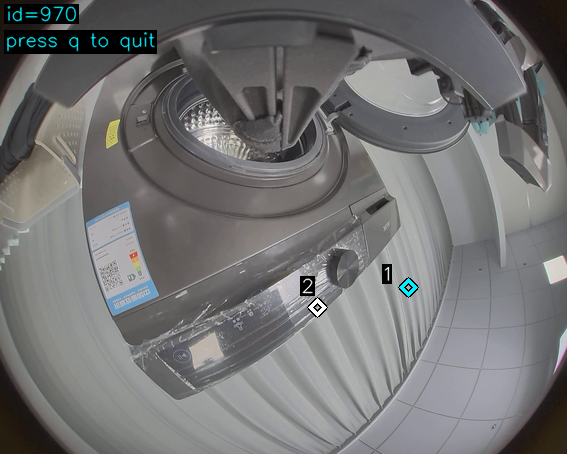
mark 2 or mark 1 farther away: mark 1
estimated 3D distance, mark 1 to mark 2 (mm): 1643
